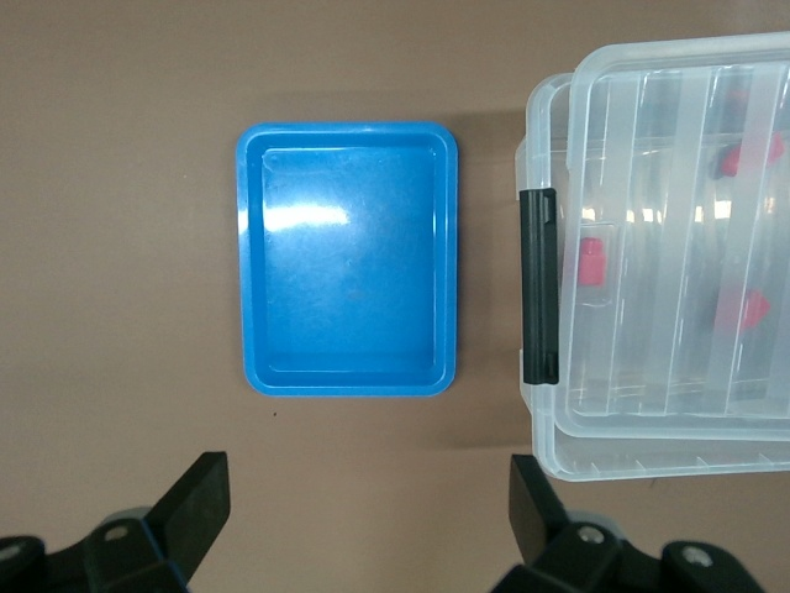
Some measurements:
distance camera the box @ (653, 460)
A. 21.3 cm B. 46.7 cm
B.
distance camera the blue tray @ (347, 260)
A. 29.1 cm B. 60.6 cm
B.
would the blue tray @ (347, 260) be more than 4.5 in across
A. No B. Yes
B.
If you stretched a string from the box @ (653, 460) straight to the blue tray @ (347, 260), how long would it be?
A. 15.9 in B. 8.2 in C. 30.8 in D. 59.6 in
A.
